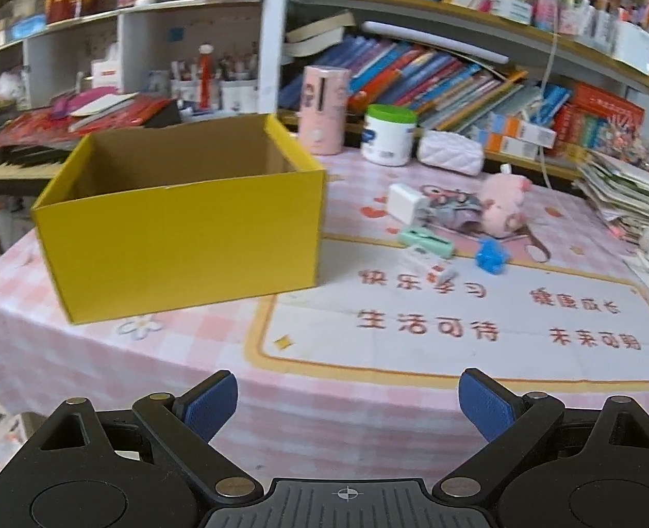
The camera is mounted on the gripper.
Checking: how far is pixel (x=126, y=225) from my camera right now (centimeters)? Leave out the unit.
27

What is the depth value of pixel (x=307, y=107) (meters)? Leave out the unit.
0.67

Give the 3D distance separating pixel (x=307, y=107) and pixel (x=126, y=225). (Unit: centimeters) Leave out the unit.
49

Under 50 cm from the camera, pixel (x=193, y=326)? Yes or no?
Yes.

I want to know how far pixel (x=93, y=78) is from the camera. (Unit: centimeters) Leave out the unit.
84

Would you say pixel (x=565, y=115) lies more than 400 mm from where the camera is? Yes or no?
Yes.

